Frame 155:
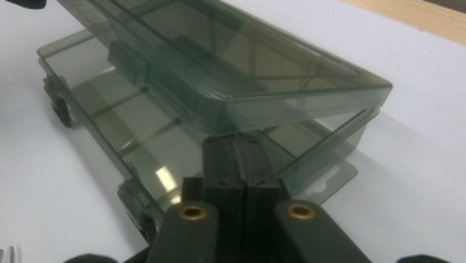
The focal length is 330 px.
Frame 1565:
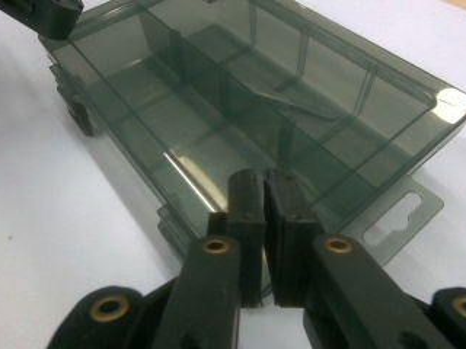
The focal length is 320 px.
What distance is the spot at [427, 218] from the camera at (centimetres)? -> 12.6
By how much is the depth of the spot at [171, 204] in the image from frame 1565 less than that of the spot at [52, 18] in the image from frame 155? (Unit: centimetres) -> 20.6
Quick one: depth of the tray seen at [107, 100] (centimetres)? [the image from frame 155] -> 25.0
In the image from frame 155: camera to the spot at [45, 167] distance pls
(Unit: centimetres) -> 20.6
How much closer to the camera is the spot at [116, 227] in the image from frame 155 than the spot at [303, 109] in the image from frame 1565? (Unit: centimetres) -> 2.9
